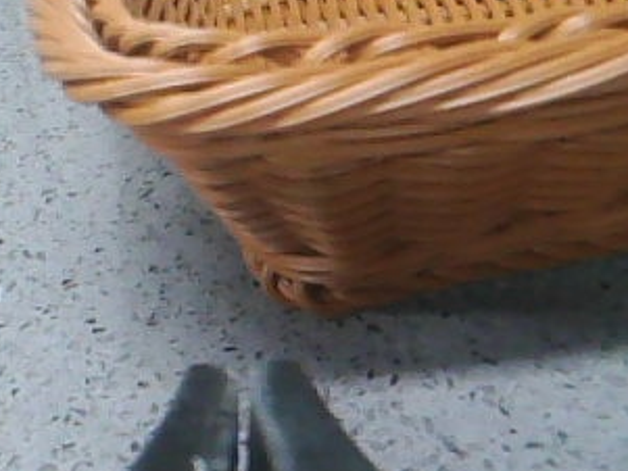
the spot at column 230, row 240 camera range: 22 cm
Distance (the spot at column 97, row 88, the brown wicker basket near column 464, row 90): 5 cm
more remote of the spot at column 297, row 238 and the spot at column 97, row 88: The spot at column 297, row 238
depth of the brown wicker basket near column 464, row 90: 14 cm
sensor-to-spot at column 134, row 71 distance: 14 cm
